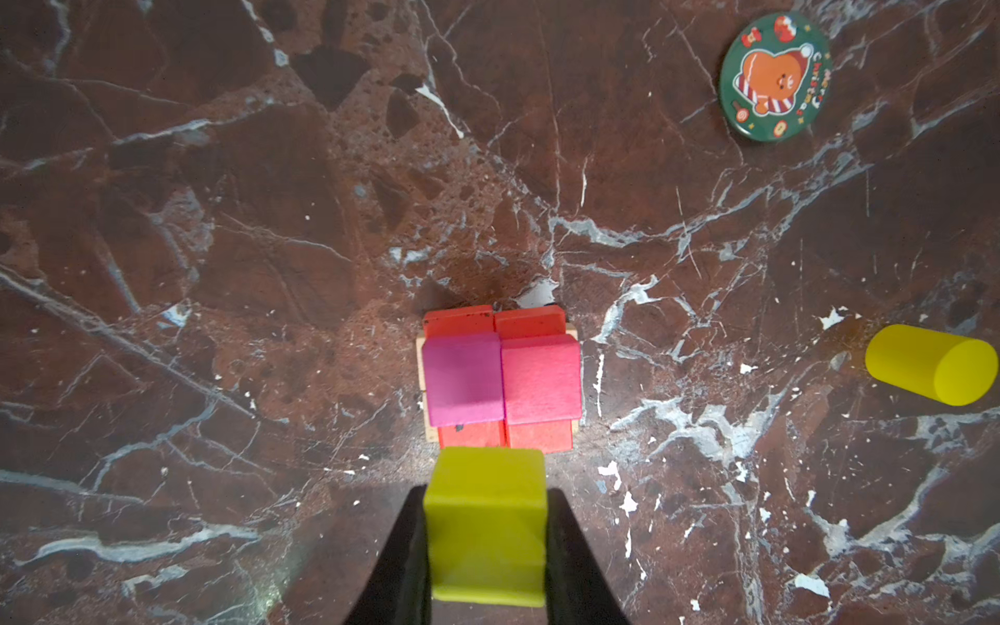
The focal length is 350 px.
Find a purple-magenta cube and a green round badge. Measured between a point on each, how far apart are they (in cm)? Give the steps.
Purple-magenta cube: at (463, 376), depth ≈ 13.5 cm
Green round badge: at (776, 66), depth ≈ 15.3 cm
Gap across the image ≈ 18.3 cm
Depth gap = 15.3 - 13.5 = 1.8 cm
Distance = √(gap across the image² + depth gap²) = √(18.3² + 1.8²) = 18.4 cm
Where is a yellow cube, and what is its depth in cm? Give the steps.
Location: (484, 500)
Edges: (426, 524), (545, 528)
Apparent size = √((545 - 426)² + (528 - 524)²) = 119 px
Real size ≈ 2.8 cm
Distance from the camera = focal length · real size / apparent size = 350 · 2.8 / 119 = 8.2 cm
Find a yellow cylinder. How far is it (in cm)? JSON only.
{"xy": [908, 350], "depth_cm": 17.2}
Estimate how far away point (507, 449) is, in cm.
9.6
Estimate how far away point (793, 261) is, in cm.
17.8
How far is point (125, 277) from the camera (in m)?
0.163
